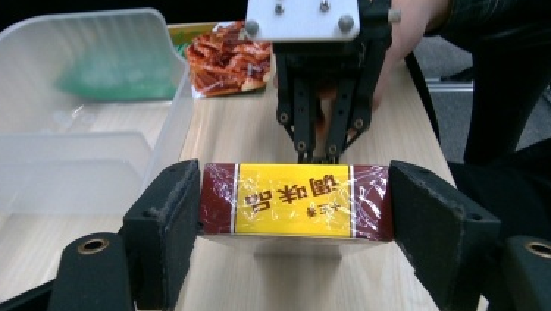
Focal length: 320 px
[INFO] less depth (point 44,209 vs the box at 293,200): The box at 293,200.
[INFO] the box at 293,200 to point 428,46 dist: 176 centimetres.
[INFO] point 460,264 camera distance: 7 centimetres.
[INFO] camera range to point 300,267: 20 centimetres.
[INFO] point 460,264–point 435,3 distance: 26 centimetres.
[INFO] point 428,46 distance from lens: 160 centimetres.
